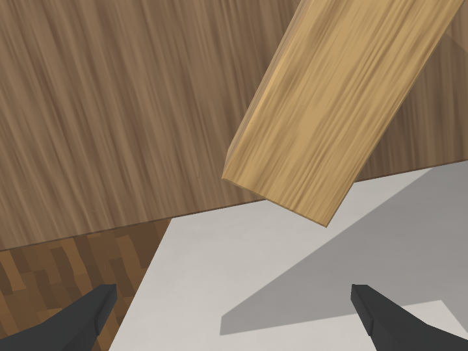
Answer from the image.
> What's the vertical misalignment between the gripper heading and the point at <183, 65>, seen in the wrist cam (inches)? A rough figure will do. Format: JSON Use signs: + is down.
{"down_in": -3}
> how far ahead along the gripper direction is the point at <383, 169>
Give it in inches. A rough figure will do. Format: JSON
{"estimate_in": 4}
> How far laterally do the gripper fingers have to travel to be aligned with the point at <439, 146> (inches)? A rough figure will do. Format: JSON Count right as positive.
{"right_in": 5}
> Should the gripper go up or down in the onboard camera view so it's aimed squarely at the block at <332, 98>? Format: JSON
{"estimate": "up"}
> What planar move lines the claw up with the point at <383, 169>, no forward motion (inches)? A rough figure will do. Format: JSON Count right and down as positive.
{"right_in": 3, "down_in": -1}
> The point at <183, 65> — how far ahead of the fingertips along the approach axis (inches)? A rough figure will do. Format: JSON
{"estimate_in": 4}
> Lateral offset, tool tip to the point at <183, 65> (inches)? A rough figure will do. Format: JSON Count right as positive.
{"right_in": -1}
